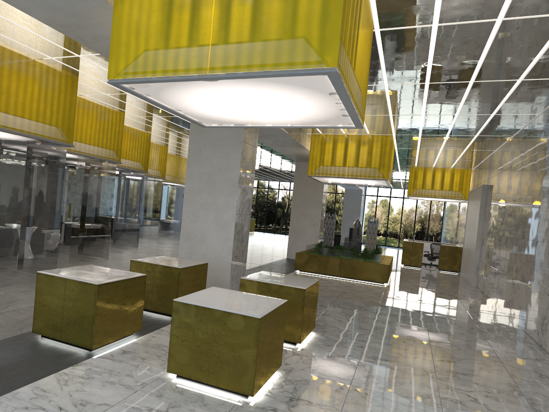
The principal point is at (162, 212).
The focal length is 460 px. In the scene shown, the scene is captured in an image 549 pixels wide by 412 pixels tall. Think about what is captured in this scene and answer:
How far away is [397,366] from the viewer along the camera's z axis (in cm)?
811

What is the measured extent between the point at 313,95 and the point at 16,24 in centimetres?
650

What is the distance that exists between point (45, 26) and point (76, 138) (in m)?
6.57

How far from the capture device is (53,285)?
7.62 m

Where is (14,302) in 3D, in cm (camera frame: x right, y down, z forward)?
(-332, 198, 1015)

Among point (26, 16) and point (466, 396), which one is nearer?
point (466, 396)

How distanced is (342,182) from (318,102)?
628 inches

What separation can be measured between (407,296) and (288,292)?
9506 millimetres

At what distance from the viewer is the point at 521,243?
13215mm

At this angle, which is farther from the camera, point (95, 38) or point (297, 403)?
point (95, 38)

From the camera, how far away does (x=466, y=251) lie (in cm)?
2337

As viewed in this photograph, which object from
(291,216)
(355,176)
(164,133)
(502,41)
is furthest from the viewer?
(291,216)

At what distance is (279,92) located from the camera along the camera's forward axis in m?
6.17

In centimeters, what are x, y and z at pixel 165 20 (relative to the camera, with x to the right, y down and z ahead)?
(4, -253, 602)

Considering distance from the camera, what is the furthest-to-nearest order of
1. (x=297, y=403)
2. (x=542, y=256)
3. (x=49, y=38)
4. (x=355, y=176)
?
(x=355, y=176) > (x=542, y=256) > (x=49, y=38) > (x=297, y=403)

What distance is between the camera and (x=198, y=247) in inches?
511

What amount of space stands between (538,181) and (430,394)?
872 cm

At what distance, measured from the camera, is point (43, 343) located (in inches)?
300

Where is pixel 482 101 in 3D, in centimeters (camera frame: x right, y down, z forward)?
(834, -292, 1194)

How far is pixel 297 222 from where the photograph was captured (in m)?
25.2

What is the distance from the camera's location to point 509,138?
53.8 ft

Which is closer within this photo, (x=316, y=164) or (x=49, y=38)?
(x=49, y=38)

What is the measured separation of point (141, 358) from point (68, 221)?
15127 millimetres
